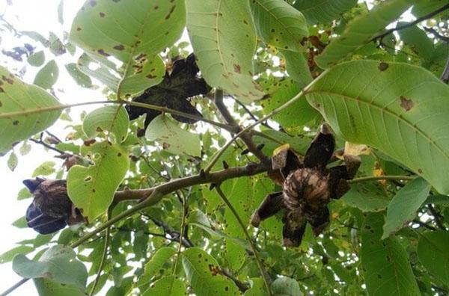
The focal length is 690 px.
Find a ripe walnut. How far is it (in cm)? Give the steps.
Pixel: (307, 187)
Edge pixels: (283, 244), (334, 140)
Size in pixels = √((334 − 283)² + (244 − 140)²) = 116 px
Physical size ≈ 8.1 cm
Distance from the camera = focal length × physical size ÷ size in pixels = 690 × 8.1 ÷ 116 = 48.2 cm
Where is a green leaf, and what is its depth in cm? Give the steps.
Pixel: (97, 179)
Edge pixels: (80, 210), (117, 146)
Size in pixels = √((117 − 80)² + (210 − 146)²) = 74 px
Physical size ≈ 5.3 cm
Distance from the camera = focal length × physical size ÷ size in pixels = 690 × 5.3 ÷ 74 = 49.4 cm
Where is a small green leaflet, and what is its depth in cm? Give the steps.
Pixel: (173, 137)
Edge pixels: (149, 124), (200, 151)
Size in pixels = √((200 − 149)² + (151 − 124)²) = 58 px
Physical size ≈ 4.4 cm
Distance from the camera = focal length × physical size ÷ size in pixels = 690 × 4.4 ÷ 58 = 52.3 cm
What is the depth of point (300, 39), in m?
0.457
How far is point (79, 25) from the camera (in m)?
0.406
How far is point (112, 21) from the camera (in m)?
0.400
